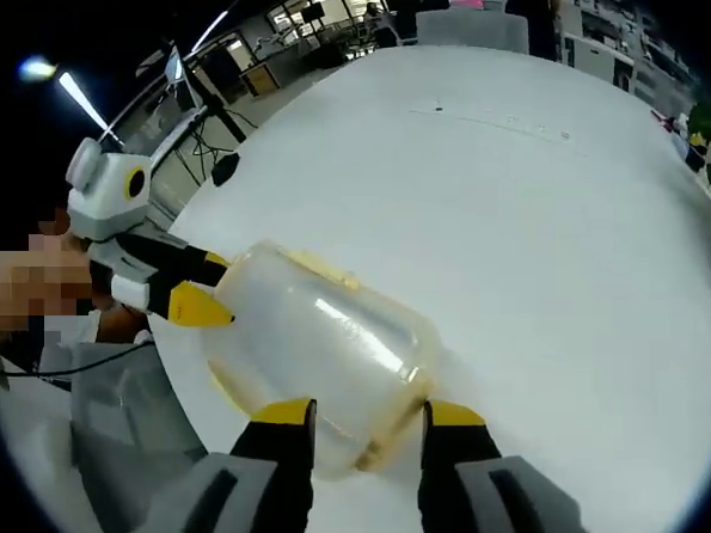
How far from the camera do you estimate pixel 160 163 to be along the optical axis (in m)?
0.505

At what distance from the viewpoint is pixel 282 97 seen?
10.164ft

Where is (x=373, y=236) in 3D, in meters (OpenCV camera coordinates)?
(0.018, -0.031, 0.259)

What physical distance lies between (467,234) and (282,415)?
21.2 cm

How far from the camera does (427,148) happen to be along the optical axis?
302mm

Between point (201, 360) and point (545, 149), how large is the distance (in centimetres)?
52.8

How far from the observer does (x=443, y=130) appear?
313mm

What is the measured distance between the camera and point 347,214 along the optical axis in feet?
0.945

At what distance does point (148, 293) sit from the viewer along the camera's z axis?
127mm

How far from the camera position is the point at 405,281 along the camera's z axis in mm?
221

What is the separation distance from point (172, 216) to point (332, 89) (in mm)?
1545

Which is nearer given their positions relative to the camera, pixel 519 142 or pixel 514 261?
pixel 514 261

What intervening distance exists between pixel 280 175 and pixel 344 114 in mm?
190

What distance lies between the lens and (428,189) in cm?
26.5

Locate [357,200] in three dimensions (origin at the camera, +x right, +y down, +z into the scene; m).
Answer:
(0.003, -0.079, 0.293)

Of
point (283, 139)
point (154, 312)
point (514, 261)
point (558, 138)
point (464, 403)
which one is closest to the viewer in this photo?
point (154, 312)

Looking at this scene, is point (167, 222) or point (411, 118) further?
point (167, 222)

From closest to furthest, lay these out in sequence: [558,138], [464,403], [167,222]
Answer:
1. [464,403]
2. [558,138]
3. [167,222]

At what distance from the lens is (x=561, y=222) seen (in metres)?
0.189

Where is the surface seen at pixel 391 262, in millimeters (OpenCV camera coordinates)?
(34, -4, 236)

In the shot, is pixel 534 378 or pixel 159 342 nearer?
pixel 534 378

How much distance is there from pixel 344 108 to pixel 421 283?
437mm

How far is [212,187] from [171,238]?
0.386m
